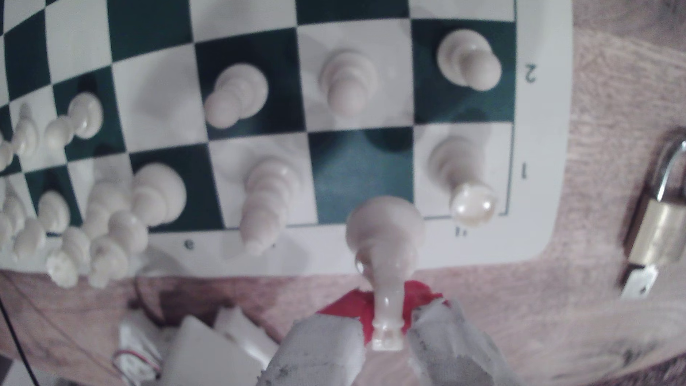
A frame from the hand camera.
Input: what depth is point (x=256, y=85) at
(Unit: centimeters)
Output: 14.3 cm
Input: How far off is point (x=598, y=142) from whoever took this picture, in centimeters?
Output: 15.3 cm
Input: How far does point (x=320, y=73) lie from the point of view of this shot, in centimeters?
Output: 14.7 cm
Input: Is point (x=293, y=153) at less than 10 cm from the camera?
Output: no
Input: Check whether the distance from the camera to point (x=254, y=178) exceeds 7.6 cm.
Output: yes
